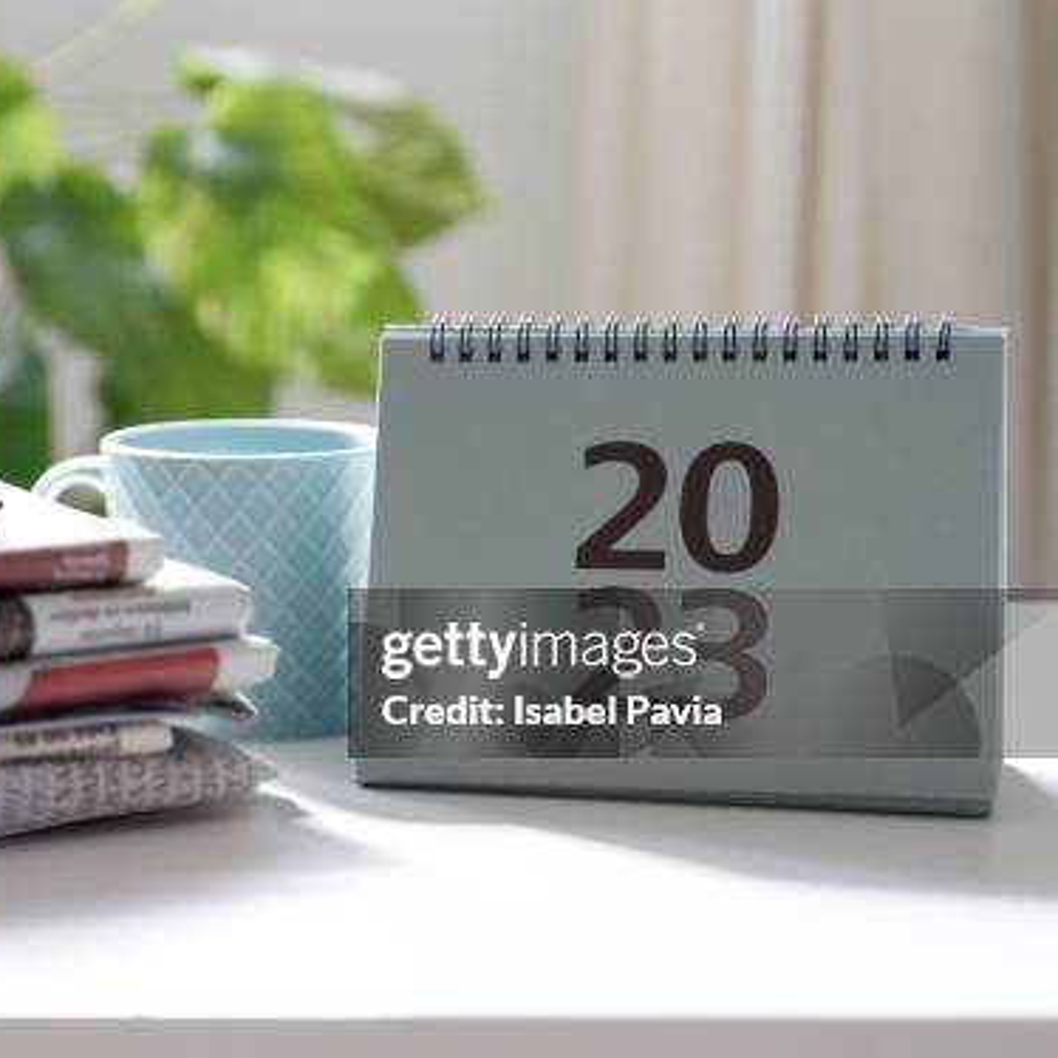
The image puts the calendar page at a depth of 103.7 cm.
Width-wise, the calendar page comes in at 18.8 cm.
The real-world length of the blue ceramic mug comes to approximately 11.2 cm.
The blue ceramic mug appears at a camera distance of 110.1 cm.
